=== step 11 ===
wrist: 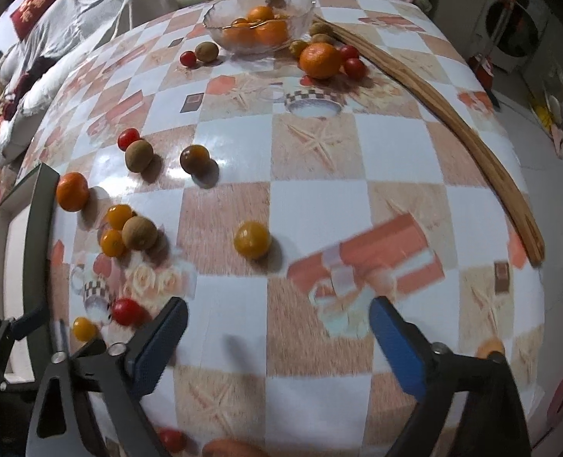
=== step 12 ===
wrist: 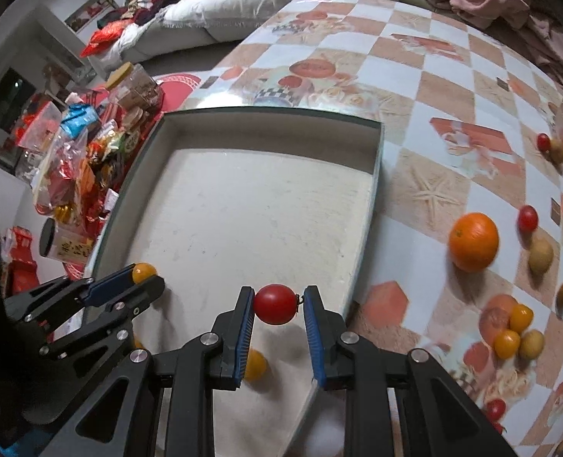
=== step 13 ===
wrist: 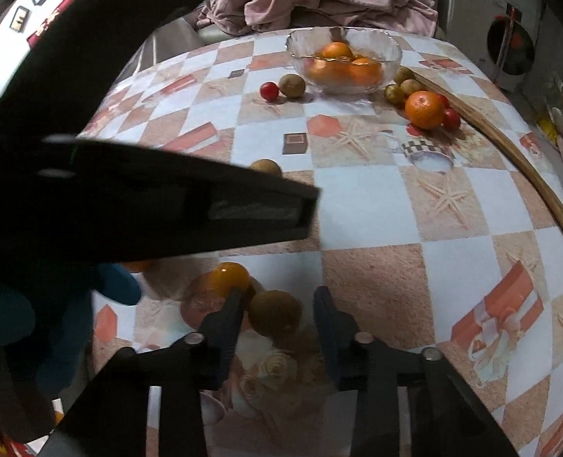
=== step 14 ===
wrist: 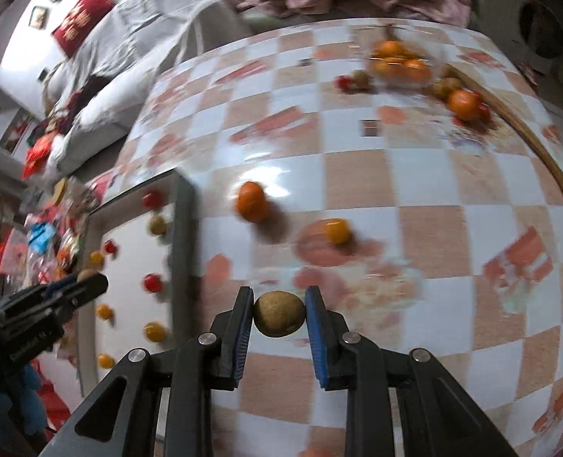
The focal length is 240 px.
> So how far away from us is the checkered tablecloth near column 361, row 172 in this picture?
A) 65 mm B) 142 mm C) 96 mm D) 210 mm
D
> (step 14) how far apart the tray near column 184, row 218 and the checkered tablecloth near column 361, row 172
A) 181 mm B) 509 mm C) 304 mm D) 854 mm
A
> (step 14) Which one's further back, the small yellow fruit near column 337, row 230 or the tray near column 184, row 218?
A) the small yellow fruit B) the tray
B
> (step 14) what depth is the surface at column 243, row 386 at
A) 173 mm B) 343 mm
A
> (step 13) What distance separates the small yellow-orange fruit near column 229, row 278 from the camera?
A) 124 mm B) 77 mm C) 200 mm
A
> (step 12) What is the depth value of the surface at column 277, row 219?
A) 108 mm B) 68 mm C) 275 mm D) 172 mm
D
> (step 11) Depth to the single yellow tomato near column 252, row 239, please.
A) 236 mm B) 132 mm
B
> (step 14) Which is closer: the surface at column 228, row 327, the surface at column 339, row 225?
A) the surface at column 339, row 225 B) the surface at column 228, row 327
B
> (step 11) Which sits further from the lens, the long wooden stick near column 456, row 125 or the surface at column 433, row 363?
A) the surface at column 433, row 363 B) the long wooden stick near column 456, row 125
B
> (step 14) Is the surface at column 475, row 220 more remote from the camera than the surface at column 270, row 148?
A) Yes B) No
B
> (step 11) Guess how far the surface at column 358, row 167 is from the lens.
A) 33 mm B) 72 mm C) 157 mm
C
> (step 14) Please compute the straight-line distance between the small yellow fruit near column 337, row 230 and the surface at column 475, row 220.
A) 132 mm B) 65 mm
A
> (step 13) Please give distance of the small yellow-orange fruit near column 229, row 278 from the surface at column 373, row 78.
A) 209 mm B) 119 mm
A
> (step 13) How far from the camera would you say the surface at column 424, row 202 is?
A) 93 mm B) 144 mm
B
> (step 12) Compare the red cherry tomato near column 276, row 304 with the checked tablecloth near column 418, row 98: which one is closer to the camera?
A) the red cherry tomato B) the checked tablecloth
A
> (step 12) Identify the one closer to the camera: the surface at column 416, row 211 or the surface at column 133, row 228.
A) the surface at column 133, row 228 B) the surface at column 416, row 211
B
